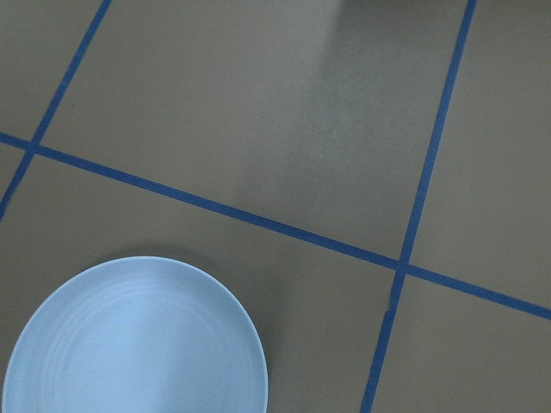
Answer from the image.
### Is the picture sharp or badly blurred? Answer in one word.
Sharp

### Could you work out the distance between the blue plate at (130, 344) and the surface at (362, 114)? Roughly is fine. Tell me briefly.
~33cm

### Report the point-to-point distance between the surface at (24, 257) and the surface at (334, 340). Roughly is fine. Tell me briefly.
Estimated: 31cm.

### Which sits in front relative to the camera, the surface at (362, 114) or the blue plate at (130, 344)? Tell me briefly.
Looks like the blue plate at (130, 344).

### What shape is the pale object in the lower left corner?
Round, like a disc

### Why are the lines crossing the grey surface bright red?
The lines on the surface are actually blue, not red.

### What distance is the surface at (334, 340) from the camera at? Roughly is fine. Answer in a sentence.
The surface at (334, 340) sits about 38cm away.

